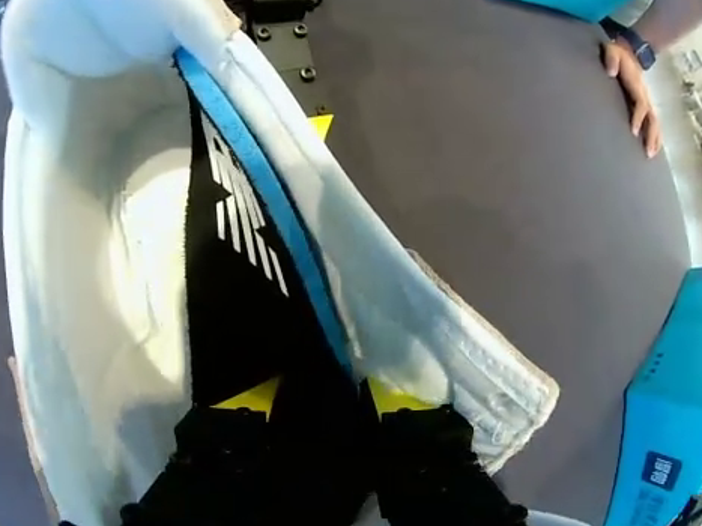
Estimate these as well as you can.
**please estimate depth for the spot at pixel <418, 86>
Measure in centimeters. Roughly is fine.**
17

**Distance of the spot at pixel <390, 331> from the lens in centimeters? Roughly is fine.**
9

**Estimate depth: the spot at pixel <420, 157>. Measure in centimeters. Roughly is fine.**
16

